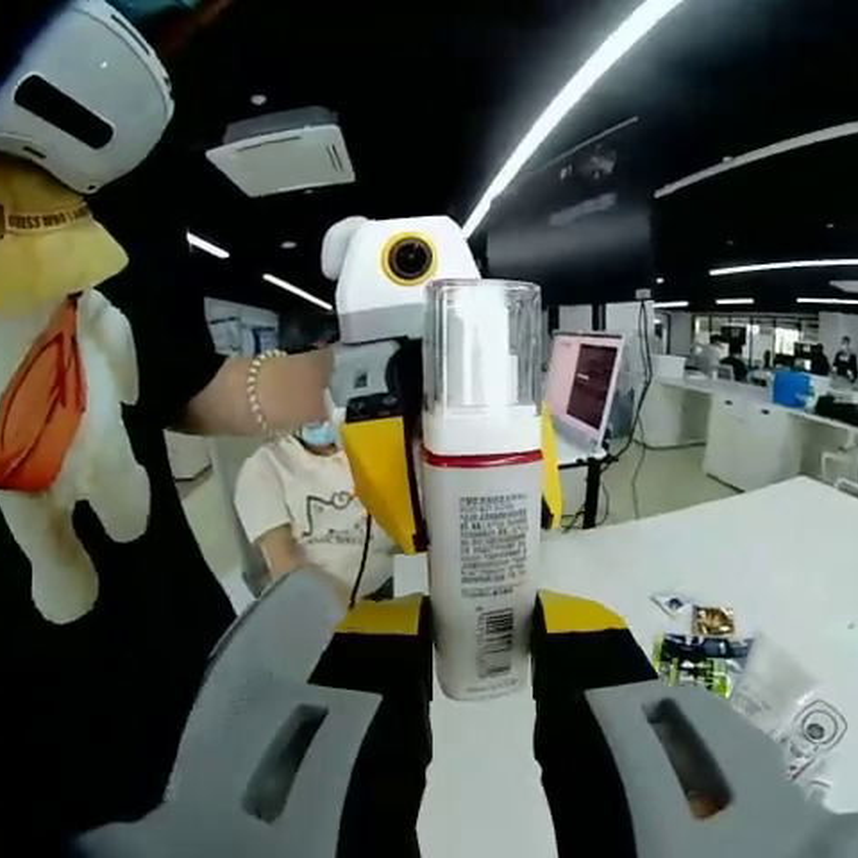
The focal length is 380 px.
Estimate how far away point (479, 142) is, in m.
2.358
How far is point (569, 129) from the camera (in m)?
2.186
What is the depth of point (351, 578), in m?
0.793
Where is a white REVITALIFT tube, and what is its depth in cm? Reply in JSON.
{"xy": [483, 322], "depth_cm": 8.2}
